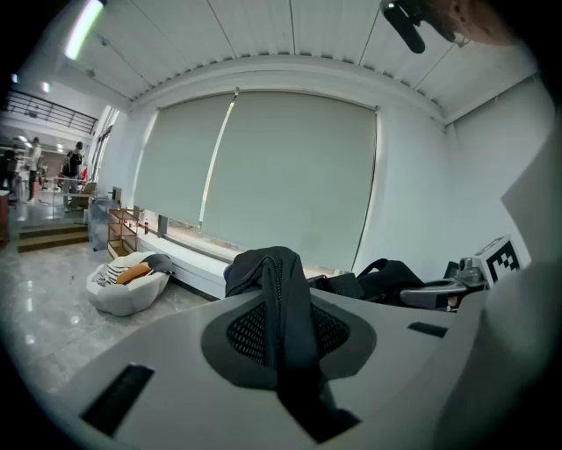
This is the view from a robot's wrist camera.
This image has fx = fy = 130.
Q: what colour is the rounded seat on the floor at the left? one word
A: White
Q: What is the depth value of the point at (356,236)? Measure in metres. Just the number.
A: 1.23
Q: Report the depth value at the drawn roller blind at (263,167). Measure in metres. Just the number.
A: 1.29
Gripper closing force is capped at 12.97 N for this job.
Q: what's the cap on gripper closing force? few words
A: 12.97 N
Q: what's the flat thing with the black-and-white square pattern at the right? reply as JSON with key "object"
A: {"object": "fiducial marker"}
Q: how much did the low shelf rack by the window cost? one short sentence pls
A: I can't tell its price from a photo.
